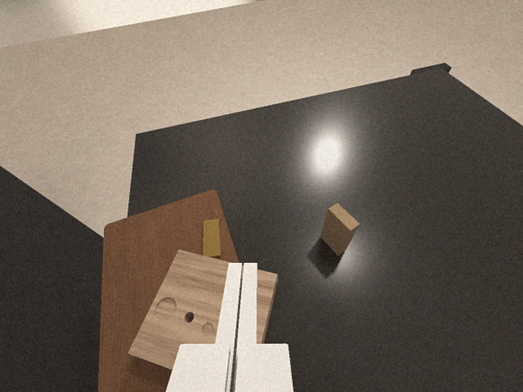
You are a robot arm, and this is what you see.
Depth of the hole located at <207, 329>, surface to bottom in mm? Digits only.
3
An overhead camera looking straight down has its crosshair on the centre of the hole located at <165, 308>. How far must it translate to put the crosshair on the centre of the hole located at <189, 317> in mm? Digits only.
38
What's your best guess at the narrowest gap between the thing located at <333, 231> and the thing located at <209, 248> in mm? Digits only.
178
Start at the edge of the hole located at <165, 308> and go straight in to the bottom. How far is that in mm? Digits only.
4
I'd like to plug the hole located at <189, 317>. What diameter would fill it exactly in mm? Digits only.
13
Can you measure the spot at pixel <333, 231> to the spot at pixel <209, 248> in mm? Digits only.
212
